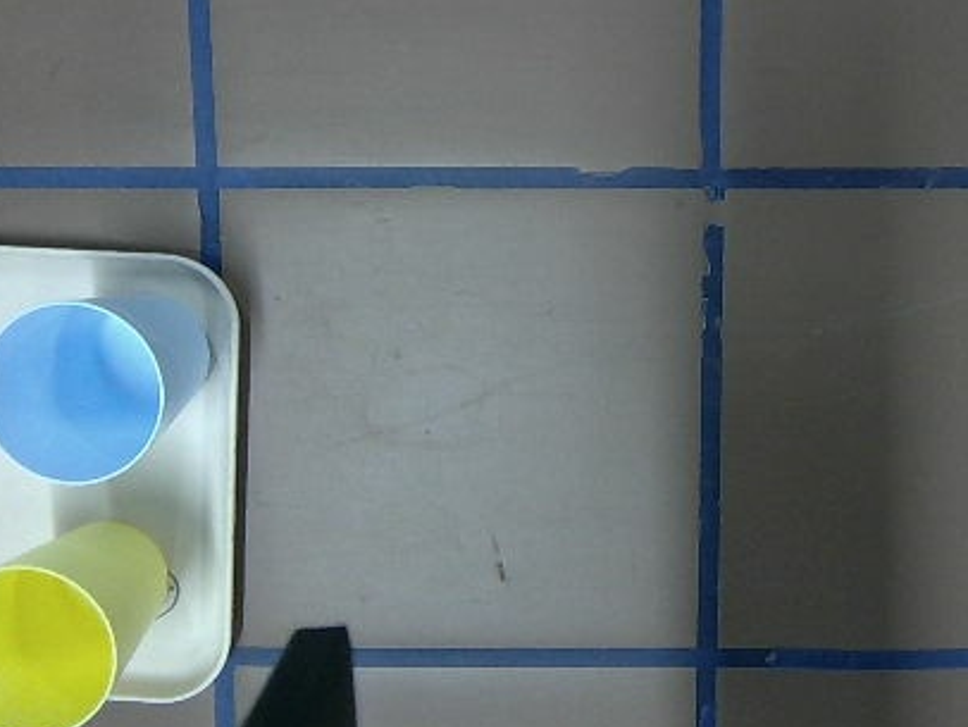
Q1. If the gripper were to line up with the cup at pixel 82,380, would it shift left or right?
A1. left

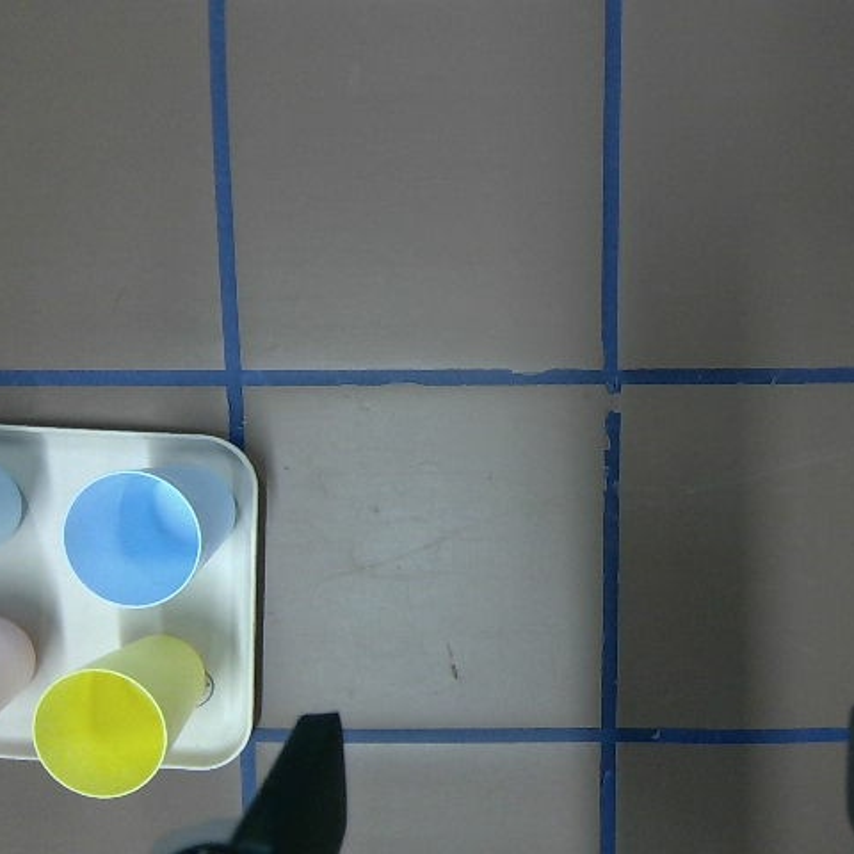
Q2. If the gripper were to line up with the cup at pixel 141,529, would it shift left or right?
A2. left

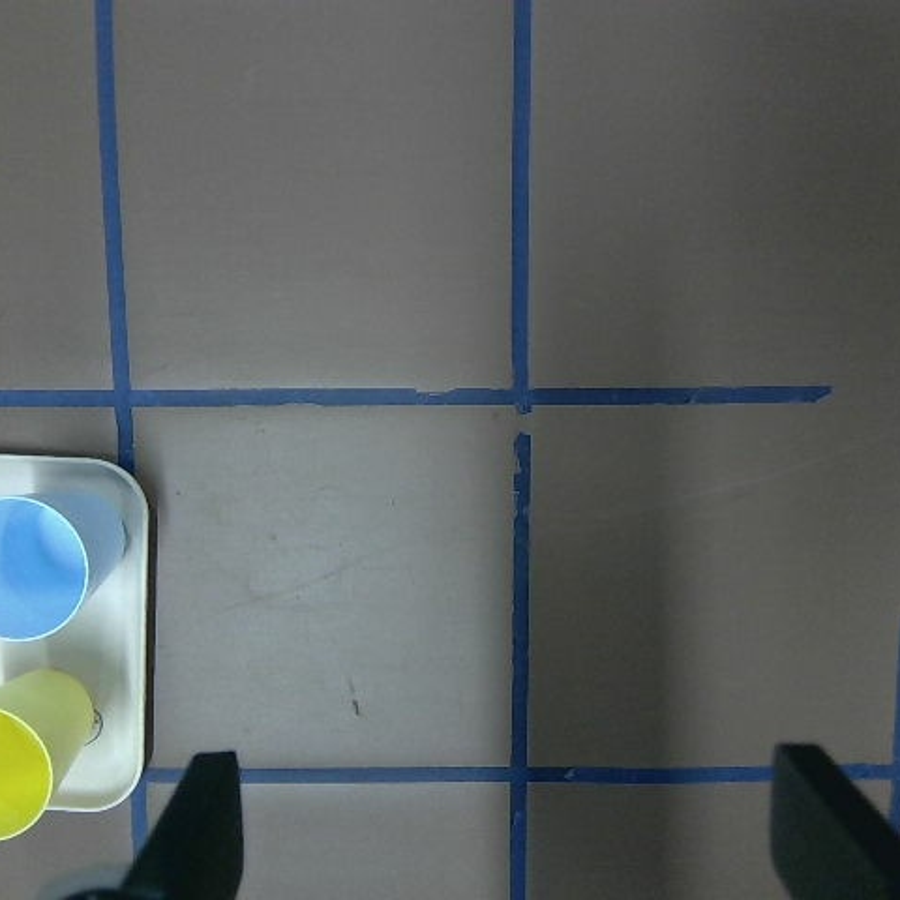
Q3. If the gripper were to line up with the cup at pixel 27,557, would it shift left or right?
A3. left

